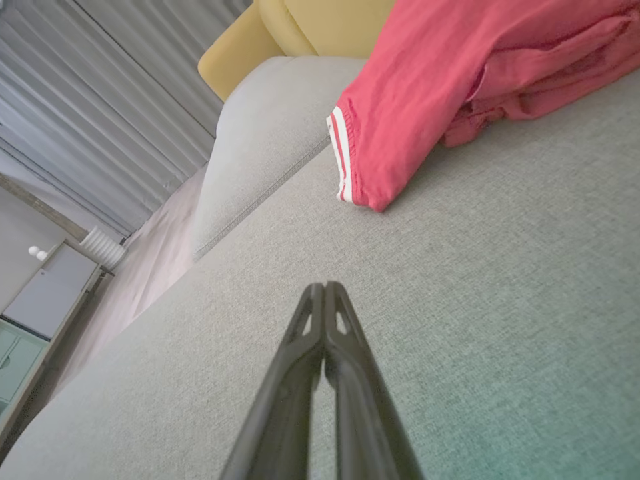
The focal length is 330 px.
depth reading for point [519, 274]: 147 millimetres.
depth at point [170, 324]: 338 millimetres.
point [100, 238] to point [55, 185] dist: 942 millimetres.
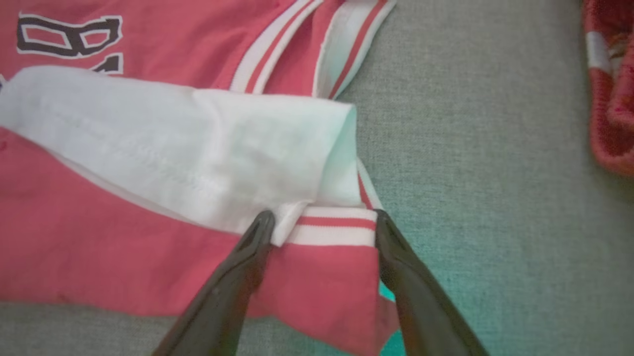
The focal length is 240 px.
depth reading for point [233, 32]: 114 millimetres.
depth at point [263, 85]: 107 millimetres.
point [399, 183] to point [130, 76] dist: 138 millimetres.
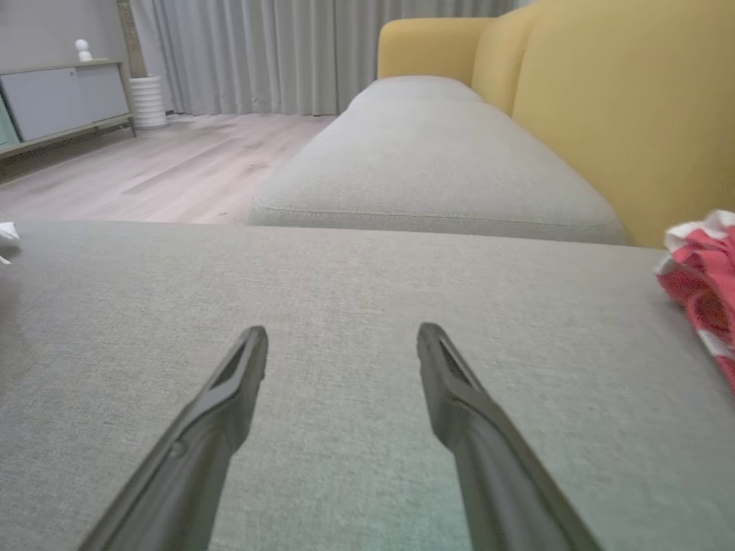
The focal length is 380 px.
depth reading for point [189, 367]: 189 millimetres.
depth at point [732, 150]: 431 millimetres.
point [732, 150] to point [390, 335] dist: 469 millimetres.
